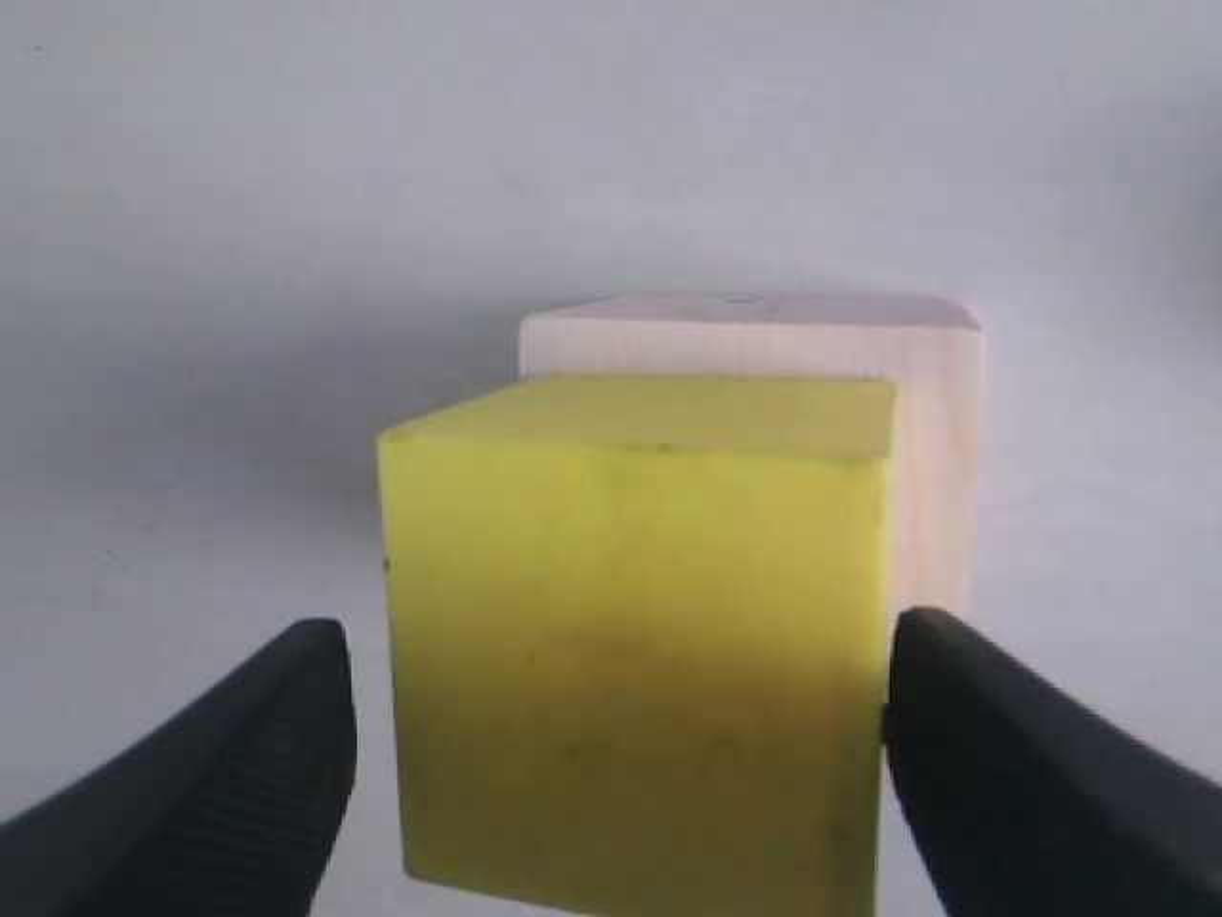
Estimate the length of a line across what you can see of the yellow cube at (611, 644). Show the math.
Actual size ≈ 5.8 cm
Endpoints: (392, 641), (887, 650)
Size in pixels = √((887 − 392)² + (650 − 641)²) = 495 px
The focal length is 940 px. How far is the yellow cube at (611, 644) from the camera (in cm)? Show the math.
Distance = focal length × actual size ÷ size in pixels = 940 × 5.8 ÷ 495 = 11.0 cm
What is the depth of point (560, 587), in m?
0.11
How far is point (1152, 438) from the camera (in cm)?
21.4
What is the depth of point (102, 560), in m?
0.32
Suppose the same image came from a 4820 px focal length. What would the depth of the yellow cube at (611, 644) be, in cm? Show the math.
Distance = focal length × actual size ÷ size in pixels = 4820 × 5.8 ÷ 495 = 56.5 cm
